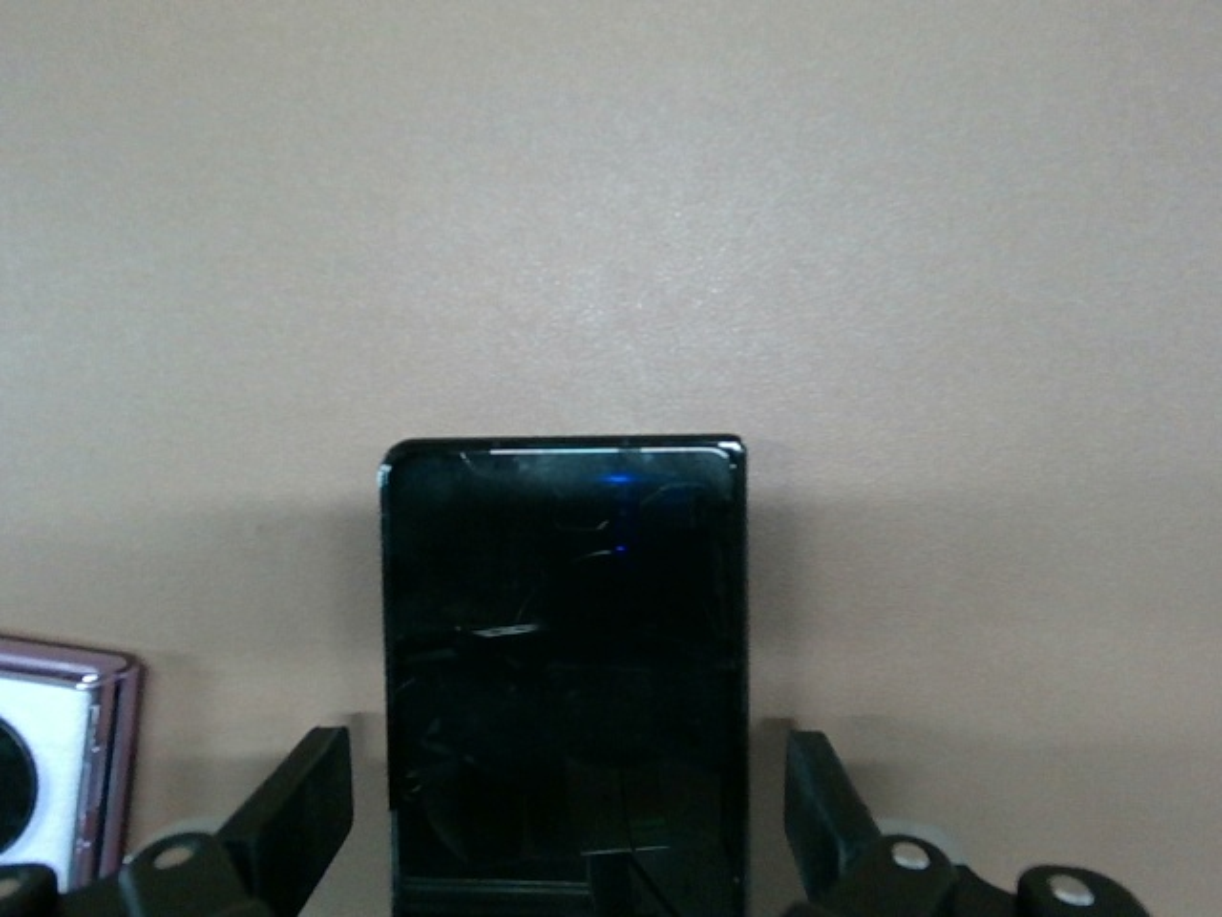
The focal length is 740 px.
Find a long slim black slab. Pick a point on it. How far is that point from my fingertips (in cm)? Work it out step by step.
Where the fingertips would meet: pixel (570, 746), depth ≈ 16.4 cm
Long slim black slab: pixel (566, 648), depth ≈ 14.0 cm
Forward = object depth - fingertip depth = 14.0 - 16.4 = -2.4 cm
Right of the fingertips ≈ 0.1 cm
Down from the fingertips ≈ -2.8 cm
Total distance = √(forward² + right² + down²) = √((-2.4)² + 0.1² + (-2.8)²) = 3.7 cm
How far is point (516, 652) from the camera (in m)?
0.14
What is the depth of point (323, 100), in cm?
14.7
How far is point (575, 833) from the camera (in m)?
0.14
